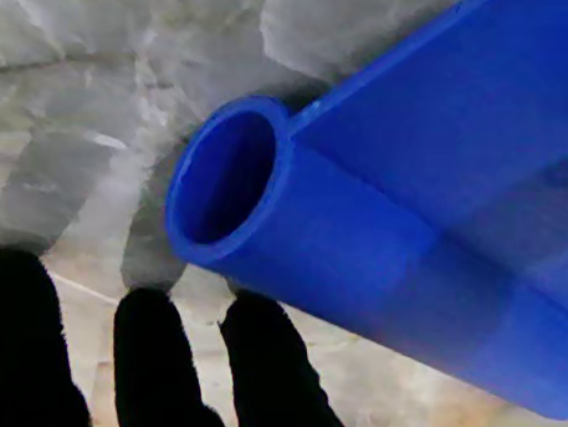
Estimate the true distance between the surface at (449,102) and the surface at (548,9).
0.017 m
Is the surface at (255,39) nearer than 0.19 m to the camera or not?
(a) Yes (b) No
a
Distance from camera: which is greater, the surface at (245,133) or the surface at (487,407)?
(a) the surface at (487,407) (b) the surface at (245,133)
a
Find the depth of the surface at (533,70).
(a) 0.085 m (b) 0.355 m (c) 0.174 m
a
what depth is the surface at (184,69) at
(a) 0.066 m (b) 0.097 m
b
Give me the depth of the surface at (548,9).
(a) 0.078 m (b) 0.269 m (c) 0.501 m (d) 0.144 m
a
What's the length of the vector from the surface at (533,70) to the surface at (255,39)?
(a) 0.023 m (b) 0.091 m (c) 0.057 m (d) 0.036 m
d
